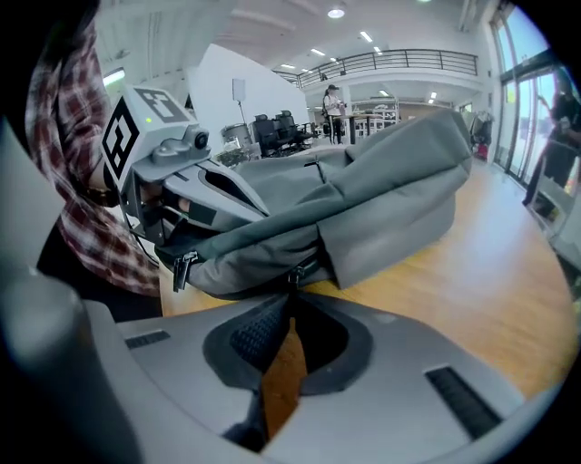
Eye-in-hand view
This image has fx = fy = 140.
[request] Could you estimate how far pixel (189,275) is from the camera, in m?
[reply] 0.11 metres
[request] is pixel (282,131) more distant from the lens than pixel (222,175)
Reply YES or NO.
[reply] YES
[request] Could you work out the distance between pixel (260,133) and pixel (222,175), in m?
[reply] 3.36 metres
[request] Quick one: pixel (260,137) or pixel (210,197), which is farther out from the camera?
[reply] pixel (260,137)
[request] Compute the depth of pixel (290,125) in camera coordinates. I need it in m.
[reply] 2.93 metres
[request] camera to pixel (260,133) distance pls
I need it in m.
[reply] 2.71 metres
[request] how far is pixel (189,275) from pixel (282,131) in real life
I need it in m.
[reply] 3.68 metres
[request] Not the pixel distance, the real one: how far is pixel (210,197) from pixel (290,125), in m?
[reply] 3.76 metres
